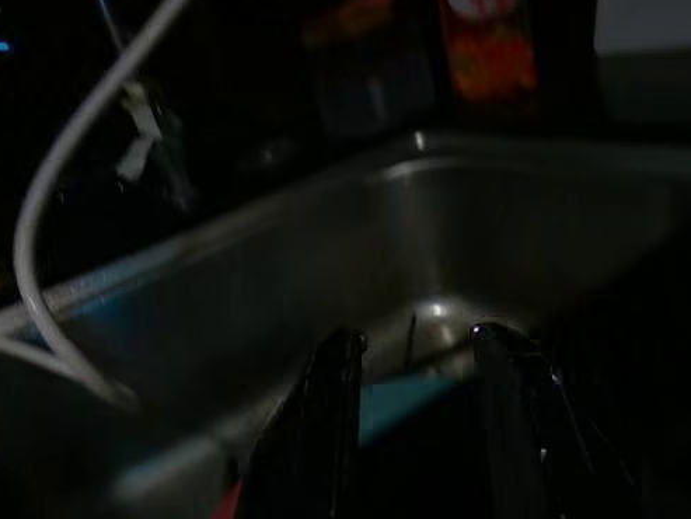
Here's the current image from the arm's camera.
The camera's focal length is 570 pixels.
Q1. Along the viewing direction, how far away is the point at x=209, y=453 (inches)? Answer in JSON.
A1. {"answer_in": 22.6}

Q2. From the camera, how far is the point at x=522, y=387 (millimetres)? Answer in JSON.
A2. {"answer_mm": 78}

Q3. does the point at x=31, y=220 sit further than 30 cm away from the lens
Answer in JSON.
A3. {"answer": true}

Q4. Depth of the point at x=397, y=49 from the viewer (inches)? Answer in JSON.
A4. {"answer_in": 24.7}

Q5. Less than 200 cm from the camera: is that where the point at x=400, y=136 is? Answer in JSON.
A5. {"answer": true}

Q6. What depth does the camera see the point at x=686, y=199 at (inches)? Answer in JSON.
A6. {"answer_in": 14.7}

